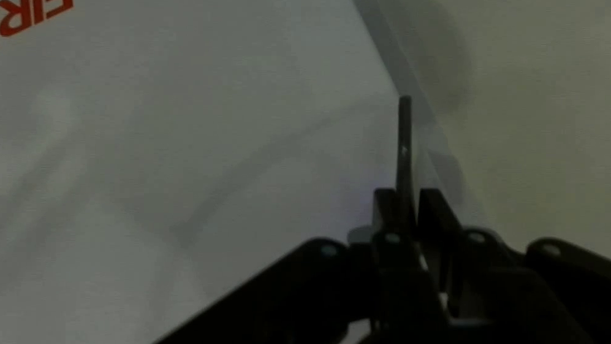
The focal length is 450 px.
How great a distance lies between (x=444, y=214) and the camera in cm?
14.3

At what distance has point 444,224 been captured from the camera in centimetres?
13.7

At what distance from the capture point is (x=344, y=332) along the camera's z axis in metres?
0.125

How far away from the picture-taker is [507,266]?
0.109 m

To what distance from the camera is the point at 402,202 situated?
0.508ft

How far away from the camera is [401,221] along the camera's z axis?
0.141m
